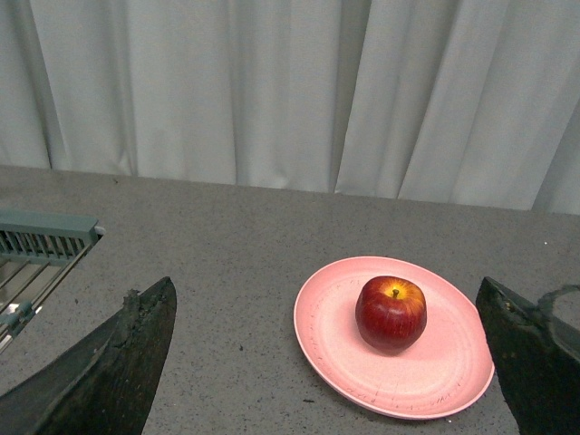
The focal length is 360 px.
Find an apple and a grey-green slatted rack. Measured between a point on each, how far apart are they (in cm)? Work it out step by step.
Apple: pixel (390, 313), depth ≈ 37.0 cm
Grey-green slatted rack: pixel (41, 237), depth ≈ 61.3 cm
Gap across the image ≈ 53.2 cm
Depth gap = 61.3 − 37.0 = 24.3 cm
Total distance = √(gap across the image² + depth gap²) = √(53.2² + 24.3²) = 58.5 cm
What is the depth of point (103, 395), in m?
0.067
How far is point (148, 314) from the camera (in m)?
0.081
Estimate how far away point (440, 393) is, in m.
0.370
